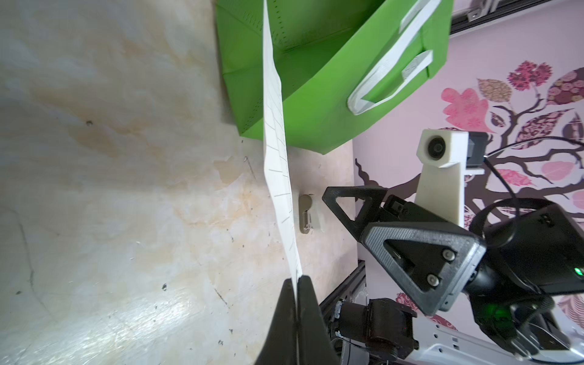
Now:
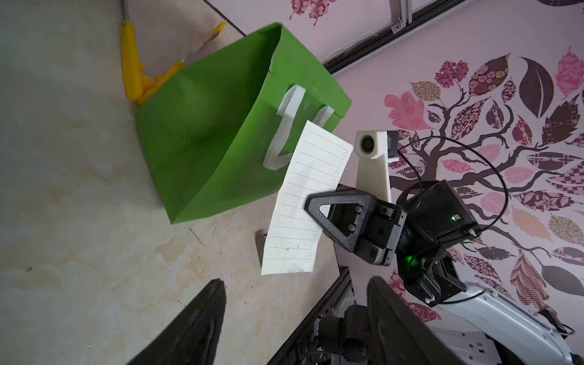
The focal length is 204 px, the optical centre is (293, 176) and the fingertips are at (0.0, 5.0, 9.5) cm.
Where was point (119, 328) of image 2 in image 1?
[169, 234]
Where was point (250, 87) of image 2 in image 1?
out of view
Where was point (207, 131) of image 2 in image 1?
[301, 35]
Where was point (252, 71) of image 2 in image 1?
out of view
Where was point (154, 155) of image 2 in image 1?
[232, 54]
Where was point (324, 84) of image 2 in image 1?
[439, 17]
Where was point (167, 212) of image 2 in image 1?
[235, 123]
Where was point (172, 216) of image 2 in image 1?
[241, 128]
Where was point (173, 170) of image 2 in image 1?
[248, 77]
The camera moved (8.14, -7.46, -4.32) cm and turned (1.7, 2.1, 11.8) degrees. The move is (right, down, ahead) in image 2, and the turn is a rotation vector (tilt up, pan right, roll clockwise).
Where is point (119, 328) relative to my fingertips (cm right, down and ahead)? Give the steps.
Same point in image 1: (169, 234)
Lens distortion: small, but non-square pixels can throw off triangulation
Depth ≈ 21.0 cm
Right of the camera ≈ -18.0 cm
Down from the camera ≈ 14.7 cm
From the fingertips = (right, down, depth) - fingertips = (-18.0, 14.7, 21.0) - (0.0, 5.0, 9.5) = (-18.0, 9.7, 11.5) cm
Would the fingertips close on that exact spot? no
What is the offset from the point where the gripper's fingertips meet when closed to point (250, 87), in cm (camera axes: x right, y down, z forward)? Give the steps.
Same point in image 1: out of view, so can't triangulate
Depth ≈ 20.6 cm
Right of the camera ≈ -4.3 cm
Down from the camera ≈ -8.4 cm
From the fingertips = (right, down, depth) - fingertips = (-4.3, -8.4, 20.6) - (0.0, 5.0, 9.5) = (-4.3, -13.4, 11.1) cm
Would the fingertips close on that exact spot? no
